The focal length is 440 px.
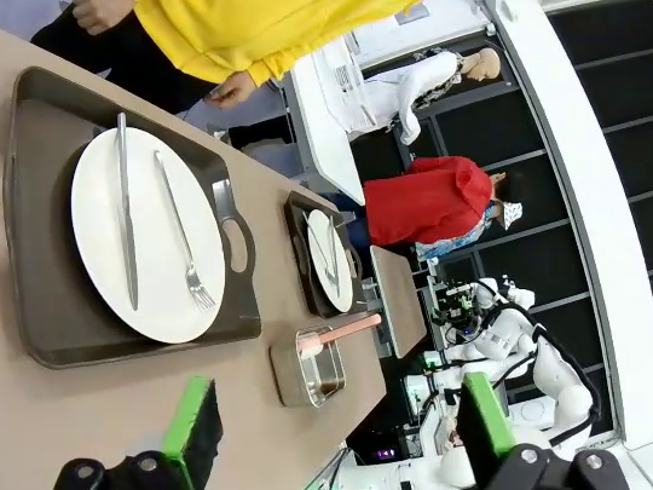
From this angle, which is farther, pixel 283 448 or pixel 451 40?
pixel 451 40

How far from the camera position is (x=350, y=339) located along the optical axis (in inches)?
41.96

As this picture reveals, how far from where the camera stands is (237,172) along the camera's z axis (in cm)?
76.7

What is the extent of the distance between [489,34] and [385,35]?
125.0 centimetres

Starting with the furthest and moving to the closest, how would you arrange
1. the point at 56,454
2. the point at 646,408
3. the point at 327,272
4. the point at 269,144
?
the point at 646,408, the point at 269,144, the point at 327,272, the point at 56,454

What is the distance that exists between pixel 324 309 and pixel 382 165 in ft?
14.31

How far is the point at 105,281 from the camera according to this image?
1.282ft

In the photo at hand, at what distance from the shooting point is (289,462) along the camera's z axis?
61.7 centimetres

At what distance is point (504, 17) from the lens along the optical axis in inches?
169.47

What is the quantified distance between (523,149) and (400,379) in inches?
136.36

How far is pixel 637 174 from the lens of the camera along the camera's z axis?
3902mm

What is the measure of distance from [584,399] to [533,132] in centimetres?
422.8

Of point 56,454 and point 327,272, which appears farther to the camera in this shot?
point 327,272

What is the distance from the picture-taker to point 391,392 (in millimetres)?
2095

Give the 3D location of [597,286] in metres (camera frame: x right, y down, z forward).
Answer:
(2.829, 0.405, 3.973)

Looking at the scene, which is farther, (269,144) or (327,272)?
(269,144)

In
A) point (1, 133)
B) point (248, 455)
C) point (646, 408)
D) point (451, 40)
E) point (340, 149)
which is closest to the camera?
point (1, 133)

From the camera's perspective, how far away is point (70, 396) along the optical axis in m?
0.32

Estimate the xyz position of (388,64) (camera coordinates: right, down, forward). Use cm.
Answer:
(72.8, -213.9, 488.8)

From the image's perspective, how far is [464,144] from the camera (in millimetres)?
4704

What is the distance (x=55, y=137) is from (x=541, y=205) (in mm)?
4792

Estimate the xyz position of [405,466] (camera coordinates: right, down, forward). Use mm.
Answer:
(206, 577, 1038)

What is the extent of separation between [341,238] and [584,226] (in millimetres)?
3846
